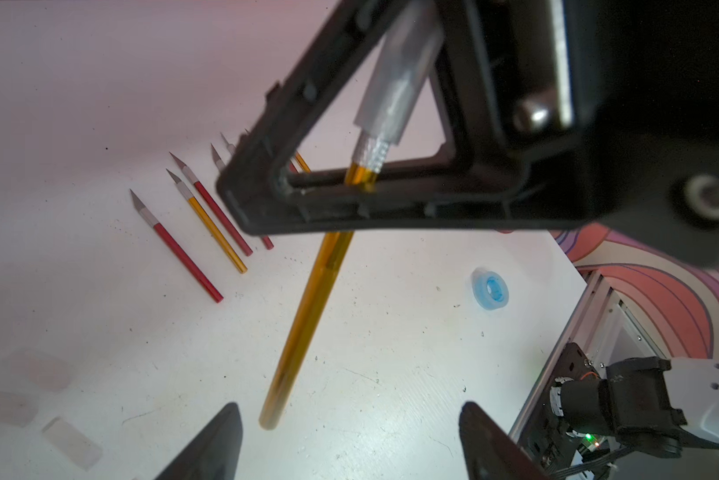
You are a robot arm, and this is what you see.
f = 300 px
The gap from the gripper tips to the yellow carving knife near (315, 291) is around 0.041 metres.
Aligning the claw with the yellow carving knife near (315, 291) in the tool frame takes 0.011 metres to the left and 0.034 metres up.
